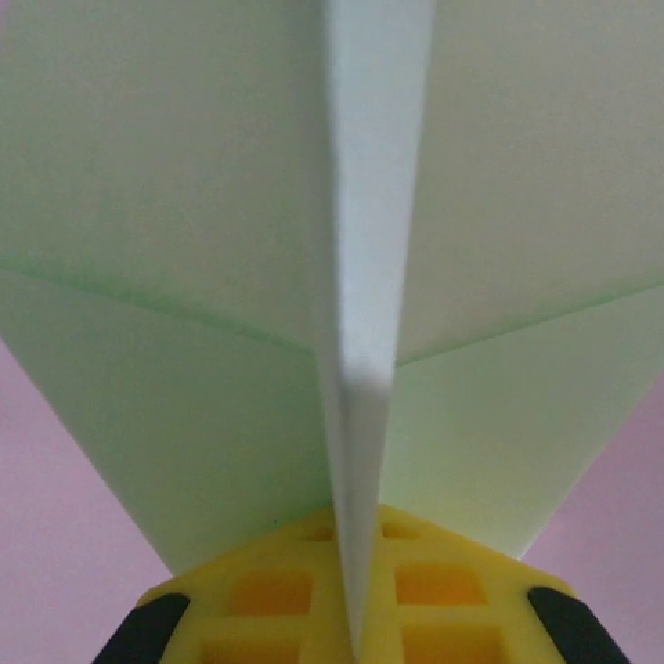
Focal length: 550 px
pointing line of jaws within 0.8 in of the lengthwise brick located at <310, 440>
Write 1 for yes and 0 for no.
I can't answer that: there isn't a lengthwise brick in the photo.
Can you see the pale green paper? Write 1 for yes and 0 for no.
1
